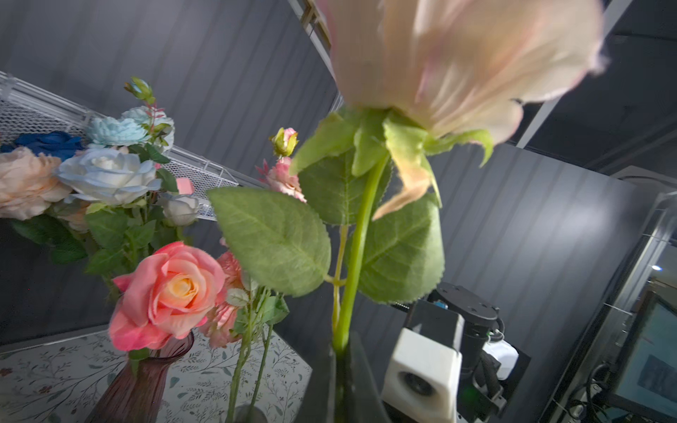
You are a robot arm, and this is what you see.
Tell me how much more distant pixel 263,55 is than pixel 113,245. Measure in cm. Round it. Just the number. 39
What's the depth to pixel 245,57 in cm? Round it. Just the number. 63
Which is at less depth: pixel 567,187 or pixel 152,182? pixel 152,182
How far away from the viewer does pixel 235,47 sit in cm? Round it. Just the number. 60
